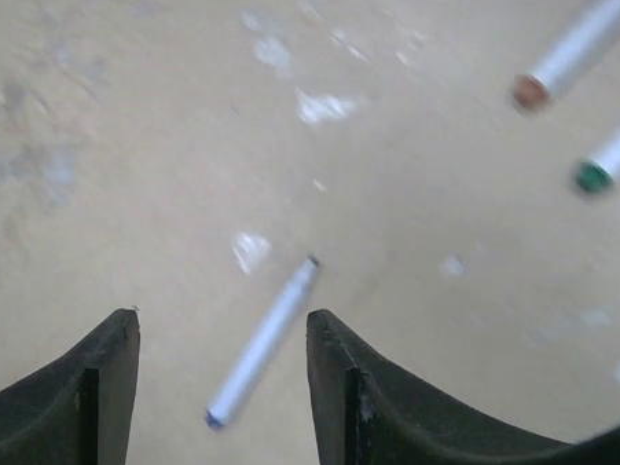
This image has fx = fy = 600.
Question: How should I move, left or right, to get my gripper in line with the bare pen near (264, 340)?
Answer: Right for the bare pen near (264, 340).

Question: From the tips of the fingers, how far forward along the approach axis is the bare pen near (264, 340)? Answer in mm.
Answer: Something like 52 mm.

